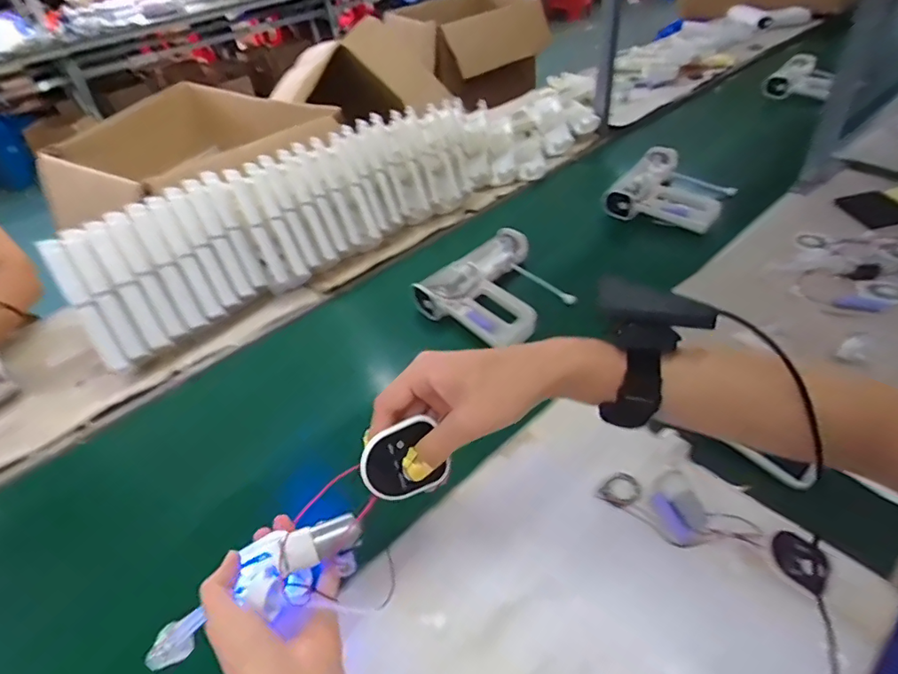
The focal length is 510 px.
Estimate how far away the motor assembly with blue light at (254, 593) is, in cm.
36.2
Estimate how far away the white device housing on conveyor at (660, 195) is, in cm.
95.3
